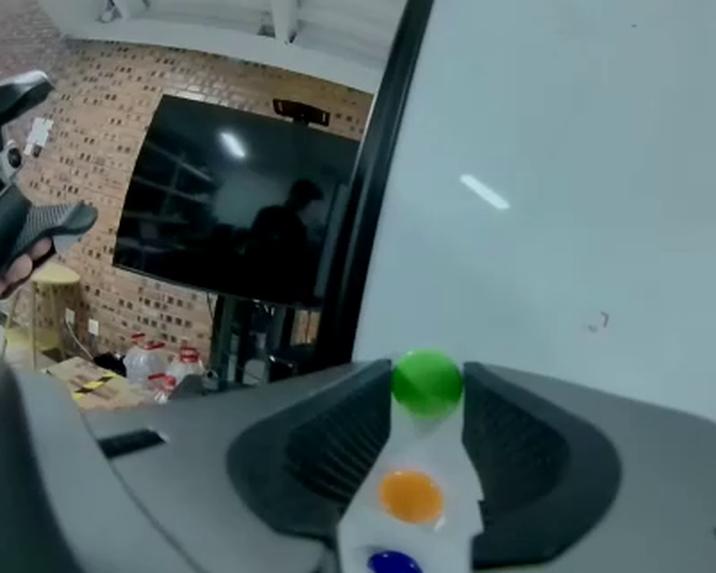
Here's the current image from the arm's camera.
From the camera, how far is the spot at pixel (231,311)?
roughly 1194 millimetres
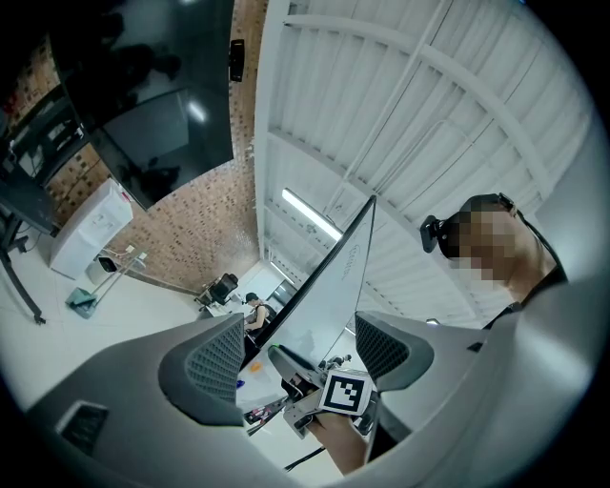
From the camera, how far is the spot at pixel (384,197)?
roughly 1593 millimetres
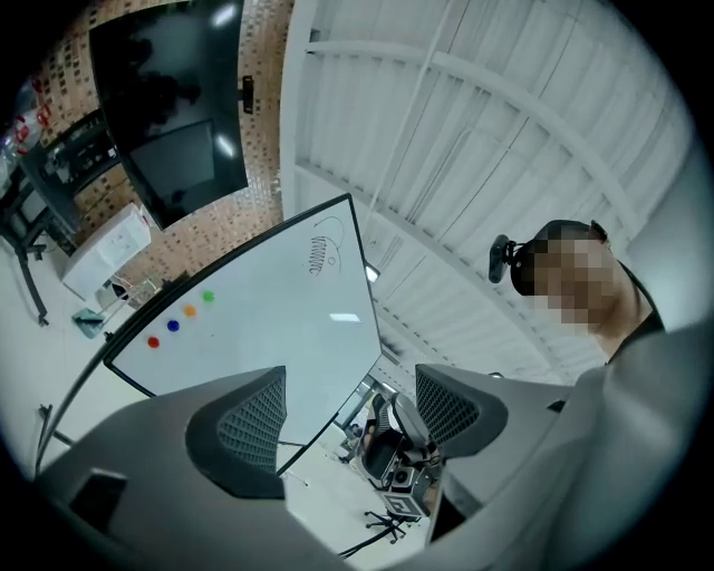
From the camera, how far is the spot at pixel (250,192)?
roughly 1736 millimetres
